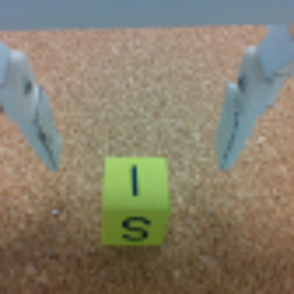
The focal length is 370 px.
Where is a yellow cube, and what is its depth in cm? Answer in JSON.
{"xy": [134, 201], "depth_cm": 18.0}
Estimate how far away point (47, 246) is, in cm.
19.6
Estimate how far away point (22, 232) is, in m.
0.201
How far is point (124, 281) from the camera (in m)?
0.187
